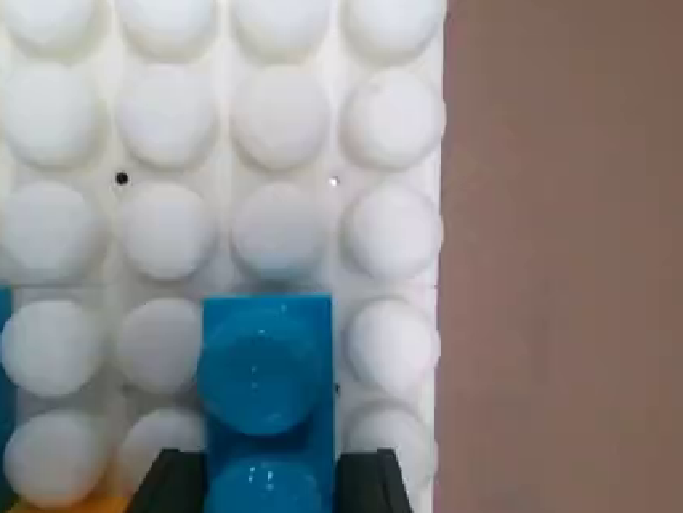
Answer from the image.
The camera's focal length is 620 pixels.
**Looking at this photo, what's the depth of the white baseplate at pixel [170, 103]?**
16.7 cm

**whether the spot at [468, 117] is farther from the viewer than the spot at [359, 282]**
yep

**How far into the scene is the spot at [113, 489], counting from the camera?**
17.5 cm

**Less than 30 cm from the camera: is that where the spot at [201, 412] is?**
yep

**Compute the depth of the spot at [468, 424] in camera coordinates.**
21.3 cm

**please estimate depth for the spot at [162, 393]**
16.8 cm

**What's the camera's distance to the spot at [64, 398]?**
17.2 cm

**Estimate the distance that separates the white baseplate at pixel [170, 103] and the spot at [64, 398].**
8.8 cm

